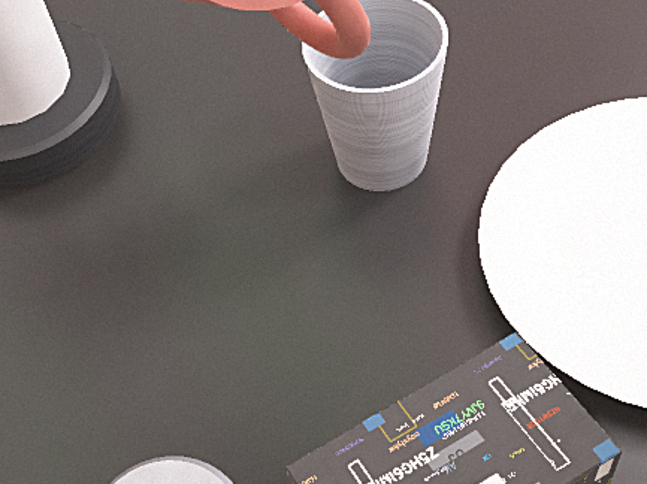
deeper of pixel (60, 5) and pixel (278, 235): pixel (60, 5)
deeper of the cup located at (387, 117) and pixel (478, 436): cup located at (387, 117)
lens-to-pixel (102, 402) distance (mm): 559
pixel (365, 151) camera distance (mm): 595
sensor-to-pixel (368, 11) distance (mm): 597
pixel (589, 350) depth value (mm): 540
